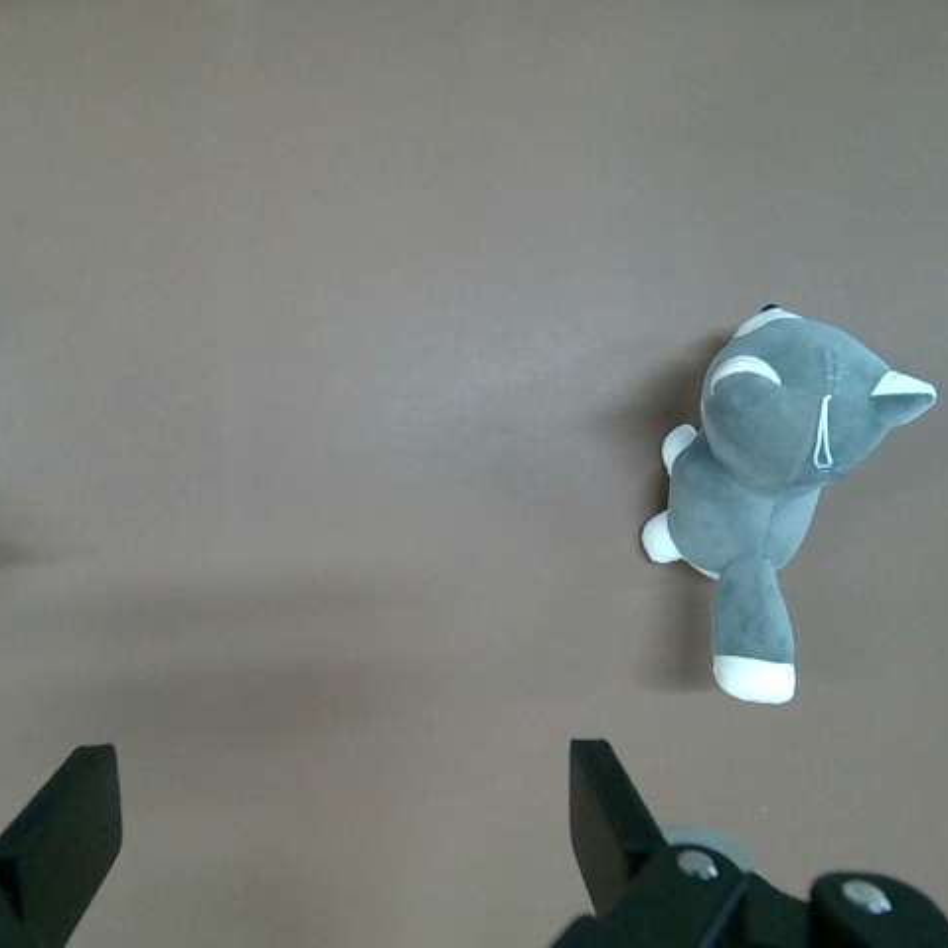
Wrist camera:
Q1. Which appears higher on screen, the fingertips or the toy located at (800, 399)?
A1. the toy located at (800, 399)

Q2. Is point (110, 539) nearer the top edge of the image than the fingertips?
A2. yes

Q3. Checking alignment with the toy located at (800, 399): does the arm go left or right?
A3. right

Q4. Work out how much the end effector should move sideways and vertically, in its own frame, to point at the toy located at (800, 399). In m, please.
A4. 0.266 to the right, 0.071 up

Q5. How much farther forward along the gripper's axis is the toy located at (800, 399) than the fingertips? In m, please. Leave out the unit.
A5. 0.318

